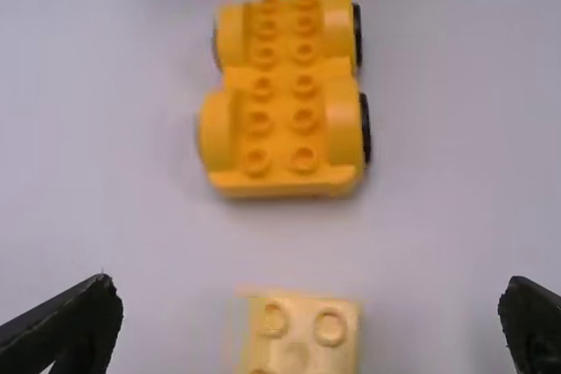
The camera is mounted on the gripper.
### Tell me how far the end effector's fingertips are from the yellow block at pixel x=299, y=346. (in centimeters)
Around 1.9 cm, I'd say.

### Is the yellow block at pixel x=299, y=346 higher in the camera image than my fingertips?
No.

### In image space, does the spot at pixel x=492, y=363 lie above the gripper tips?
No.

